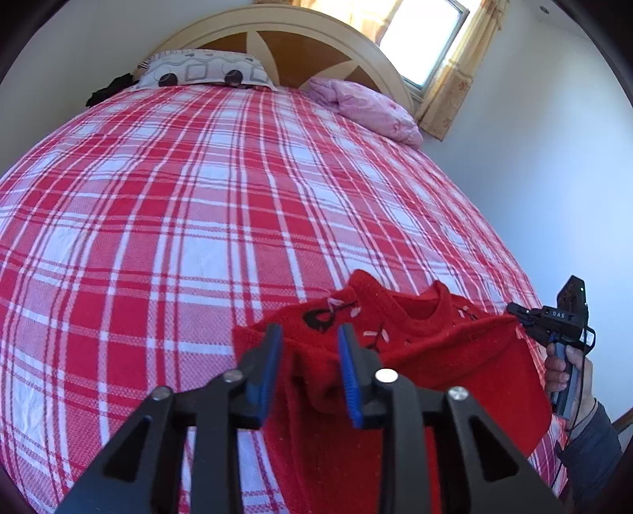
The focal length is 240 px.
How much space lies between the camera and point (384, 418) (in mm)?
63

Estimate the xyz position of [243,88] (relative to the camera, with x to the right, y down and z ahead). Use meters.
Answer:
(-0.274, -0.766, 0.780)

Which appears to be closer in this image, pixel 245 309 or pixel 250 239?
pixel 245 309

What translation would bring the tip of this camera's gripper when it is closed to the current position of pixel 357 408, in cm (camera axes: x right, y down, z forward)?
(1.6, 0.9, -6.4)

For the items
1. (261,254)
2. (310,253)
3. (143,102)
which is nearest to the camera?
(261,254)

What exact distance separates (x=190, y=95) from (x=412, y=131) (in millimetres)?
1061

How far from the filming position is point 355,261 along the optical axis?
0.904 ft

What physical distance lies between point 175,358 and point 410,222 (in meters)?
0.425

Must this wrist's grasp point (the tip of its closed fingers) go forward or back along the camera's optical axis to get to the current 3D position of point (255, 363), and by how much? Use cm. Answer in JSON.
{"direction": "back", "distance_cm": 4.5}

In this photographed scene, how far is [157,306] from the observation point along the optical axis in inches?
6.28

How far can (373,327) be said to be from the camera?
8.26 inches

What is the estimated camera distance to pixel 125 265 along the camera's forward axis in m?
0.167

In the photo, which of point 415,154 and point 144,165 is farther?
point 415,154

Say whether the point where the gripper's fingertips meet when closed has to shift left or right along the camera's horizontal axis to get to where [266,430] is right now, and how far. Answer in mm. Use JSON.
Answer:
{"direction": "left", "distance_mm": 27}

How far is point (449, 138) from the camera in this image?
1.492 metres

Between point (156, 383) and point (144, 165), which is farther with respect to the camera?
point (144, 165)

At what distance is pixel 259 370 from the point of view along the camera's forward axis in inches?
3.17

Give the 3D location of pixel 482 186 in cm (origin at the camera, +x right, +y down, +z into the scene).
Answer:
(141.0, -68.4, 150.8)

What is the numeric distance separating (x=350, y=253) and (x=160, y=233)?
209 millimetres

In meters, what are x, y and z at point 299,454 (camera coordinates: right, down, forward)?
(-0.006, 0.116, 0.120)

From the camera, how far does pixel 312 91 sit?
1016 millimetres

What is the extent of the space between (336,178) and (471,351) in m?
0.357

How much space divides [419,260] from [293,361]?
0.919 ft

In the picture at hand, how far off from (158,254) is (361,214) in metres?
0.287

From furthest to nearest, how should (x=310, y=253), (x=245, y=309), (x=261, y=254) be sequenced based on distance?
(x=310, y=253), (x=261, y=254), (x=245, y=309)

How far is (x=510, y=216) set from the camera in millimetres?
1269

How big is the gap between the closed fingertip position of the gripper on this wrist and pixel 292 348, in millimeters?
15
